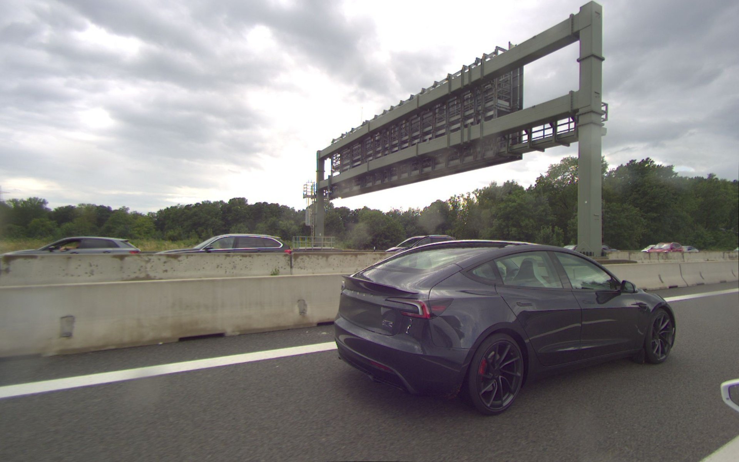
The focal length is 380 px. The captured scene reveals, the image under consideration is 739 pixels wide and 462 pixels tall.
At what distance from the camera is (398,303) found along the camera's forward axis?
276cm

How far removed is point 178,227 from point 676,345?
68.8 m

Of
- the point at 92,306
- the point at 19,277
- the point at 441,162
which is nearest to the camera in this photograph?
the point at 92,306

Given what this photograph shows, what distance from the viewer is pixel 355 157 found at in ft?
108

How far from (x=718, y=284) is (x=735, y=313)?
6608 millimetres

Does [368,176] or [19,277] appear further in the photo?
[368,176]

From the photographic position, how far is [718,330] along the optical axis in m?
6.34

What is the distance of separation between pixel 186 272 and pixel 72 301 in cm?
467

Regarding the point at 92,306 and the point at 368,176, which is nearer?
the point at 92,306

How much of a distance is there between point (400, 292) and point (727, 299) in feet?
37.3

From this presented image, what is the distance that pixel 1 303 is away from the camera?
171 inches

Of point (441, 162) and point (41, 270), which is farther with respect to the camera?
point (441, 162)

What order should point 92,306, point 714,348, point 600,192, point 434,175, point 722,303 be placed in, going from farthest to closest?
point 434,175
point 600,192
point 722,303
point 714,348
point 92,306

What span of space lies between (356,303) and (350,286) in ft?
0.95

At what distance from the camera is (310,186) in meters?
37.3

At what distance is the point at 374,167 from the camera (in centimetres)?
2808

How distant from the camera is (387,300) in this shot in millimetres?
2768

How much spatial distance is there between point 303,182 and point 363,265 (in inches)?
1427

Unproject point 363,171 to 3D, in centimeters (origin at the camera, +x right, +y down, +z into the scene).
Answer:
(-68, -463, 2909)

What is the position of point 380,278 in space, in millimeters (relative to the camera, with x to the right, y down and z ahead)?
(62, 333, 2902)

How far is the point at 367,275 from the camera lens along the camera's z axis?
3.06 meters

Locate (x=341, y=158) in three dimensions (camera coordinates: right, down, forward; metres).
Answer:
(-2.77, -6.61, 34.54)

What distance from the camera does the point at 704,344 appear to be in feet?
18.1
